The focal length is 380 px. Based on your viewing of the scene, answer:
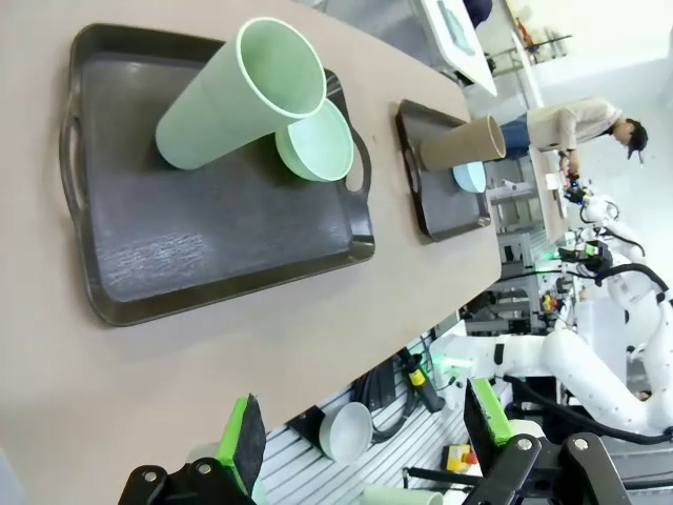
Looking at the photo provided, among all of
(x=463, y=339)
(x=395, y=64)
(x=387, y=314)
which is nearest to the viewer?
(x=387, y=314)

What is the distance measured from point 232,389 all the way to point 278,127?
0.862 ft

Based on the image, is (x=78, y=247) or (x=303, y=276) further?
(x=303, y=276)

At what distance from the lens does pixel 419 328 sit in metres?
0.66

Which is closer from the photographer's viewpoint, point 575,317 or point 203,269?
point 203,269

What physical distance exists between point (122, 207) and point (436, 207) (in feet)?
2.02

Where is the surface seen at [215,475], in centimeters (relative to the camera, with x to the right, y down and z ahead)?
(-3.4, 6.1, 9.2)

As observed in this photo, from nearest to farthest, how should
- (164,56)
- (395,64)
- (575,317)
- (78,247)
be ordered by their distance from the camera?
(78,247)
(164,56)
(395,64)
(575,317)

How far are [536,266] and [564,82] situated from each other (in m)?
2.81

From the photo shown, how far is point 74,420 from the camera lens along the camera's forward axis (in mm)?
245

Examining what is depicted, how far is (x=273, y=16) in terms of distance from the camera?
1.567 ft

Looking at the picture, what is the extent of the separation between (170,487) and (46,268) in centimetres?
25.4

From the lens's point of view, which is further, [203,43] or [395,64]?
[395,64]

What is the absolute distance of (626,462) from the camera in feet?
7.44

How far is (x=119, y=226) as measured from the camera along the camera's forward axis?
30.1 centimetres

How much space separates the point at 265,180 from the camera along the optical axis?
43.6cm

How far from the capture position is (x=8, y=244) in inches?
8.77

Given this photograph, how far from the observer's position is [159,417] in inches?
12.09

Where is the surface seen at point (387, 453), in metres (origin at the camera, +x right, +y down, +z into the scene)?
(0.117, 0.452, 0.801)

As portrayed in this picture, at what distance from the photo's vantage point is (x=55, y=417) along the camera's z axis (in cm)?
23.3

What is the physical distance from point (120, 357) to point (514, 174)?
15.975ft

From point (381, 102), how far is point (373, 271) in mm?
322

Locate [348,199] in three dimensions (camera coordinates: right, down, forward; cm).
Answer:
(1.7, -8.5, 54.7)
